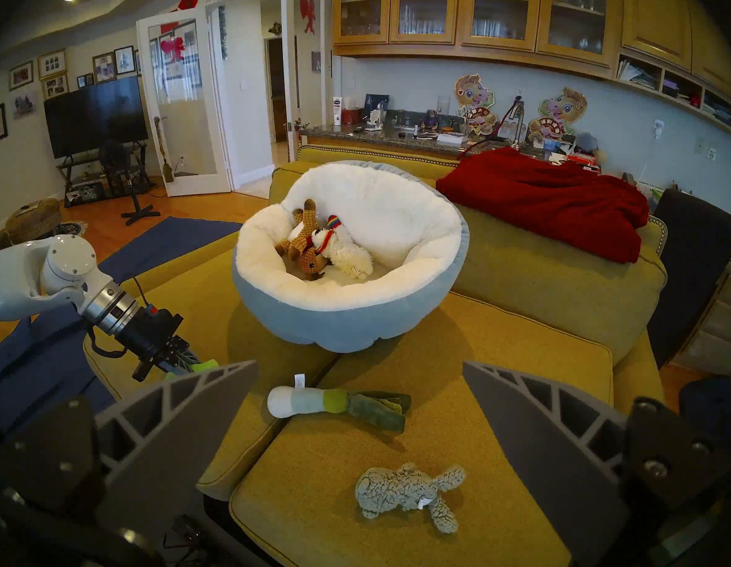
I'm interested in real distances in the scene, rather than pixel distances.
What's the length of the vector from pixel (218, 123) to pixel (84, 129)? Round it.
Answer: 1.8 metres.
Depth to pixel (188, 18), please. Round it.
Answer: 2.4 metres.
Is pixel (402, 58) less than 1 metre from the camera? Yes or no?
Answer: No.
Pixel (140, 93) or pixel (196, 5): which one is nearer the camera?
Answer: Pixel (196, 5).
